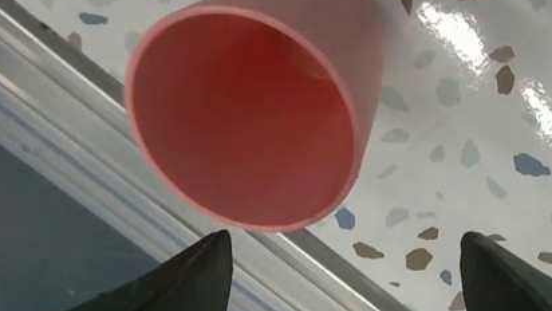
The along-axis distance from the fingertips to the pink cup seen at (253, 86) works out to 90 millimetres.
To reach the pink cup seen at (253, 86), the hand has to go left.
